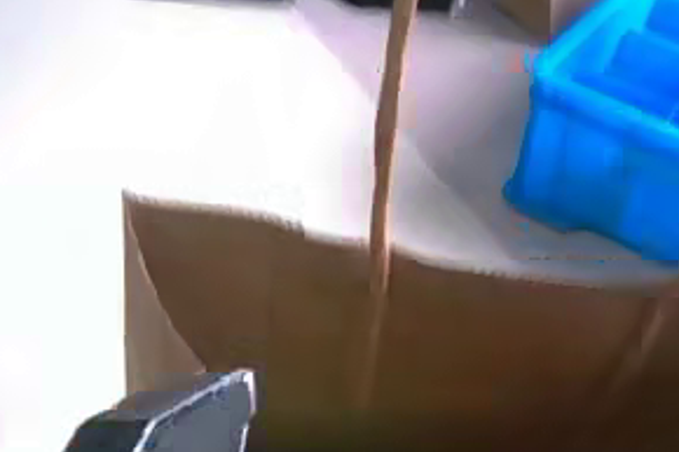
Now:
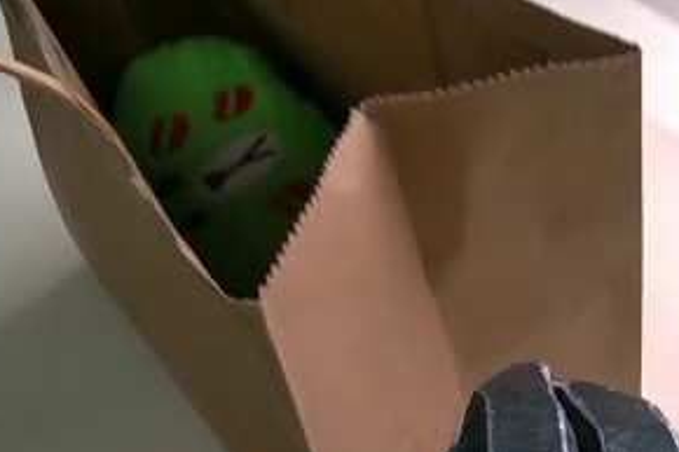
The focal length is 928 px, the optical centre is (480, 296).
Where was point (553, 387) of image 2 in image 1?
on the gripper
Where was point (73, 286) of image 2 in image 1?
out of view
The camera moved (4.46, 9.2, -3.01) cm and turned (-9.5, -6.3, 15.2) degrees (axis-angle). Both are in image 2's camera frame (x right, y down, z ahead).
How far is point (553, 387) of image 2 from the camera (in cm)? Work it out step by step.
Match in image 1: it moves with the camera, so can't triangulate
Depth ≈ 8.4 cm
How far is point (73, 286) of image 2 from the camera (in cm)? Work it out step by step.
Match in image 1: out of view, so can't triangulate
Depth ≈ 32.2 cm
